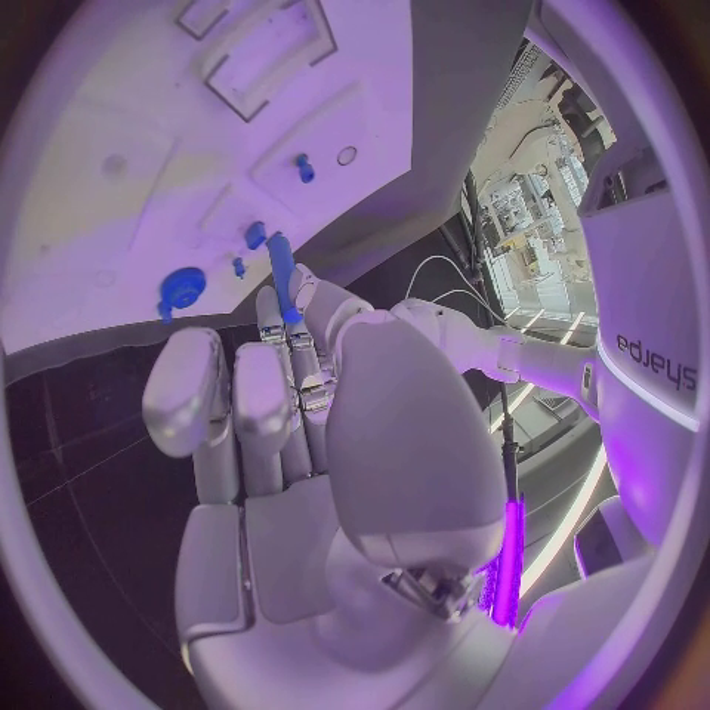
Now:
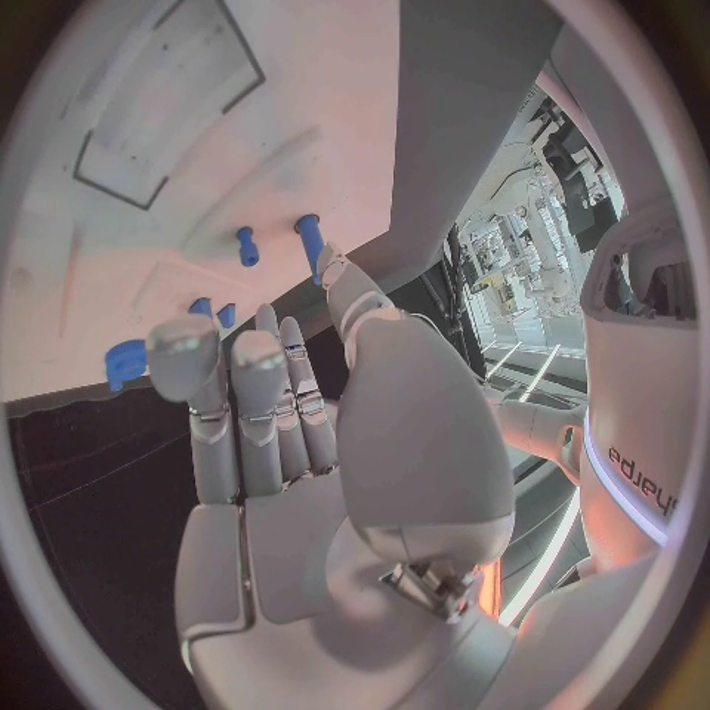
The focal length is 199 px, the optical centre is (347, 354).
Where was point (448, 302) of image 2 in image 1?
[469, 253]
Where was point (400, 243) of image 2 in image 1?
[420, 185]
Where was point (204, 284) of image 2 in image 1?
[262, 208]
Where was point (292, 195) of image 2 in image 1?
[338, 132]
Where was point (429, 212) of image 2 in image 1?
[445, 155]
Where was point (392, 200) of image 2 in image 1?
[412, 141]
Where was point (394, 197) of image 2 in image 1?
[414, 139]
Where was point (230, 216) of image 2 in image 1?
[293, 144]
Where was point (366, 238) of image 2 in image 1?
[391, 177]
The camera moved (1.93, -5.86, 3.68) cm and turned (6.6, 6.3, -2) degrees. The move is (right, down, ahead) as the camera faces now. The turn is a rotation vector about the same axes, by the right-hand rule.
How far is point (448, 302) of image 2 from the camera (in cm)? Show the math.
Match in image 1: (469, 253)
Lens distortion: too large to triangulate
Depth by eye: about 68.3 cm
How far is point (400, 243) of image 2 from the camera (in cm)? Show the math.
Match in image 1: (420, 185)
Lens distortion: too large to triangulate
Depth by eye: about 30.3 cm
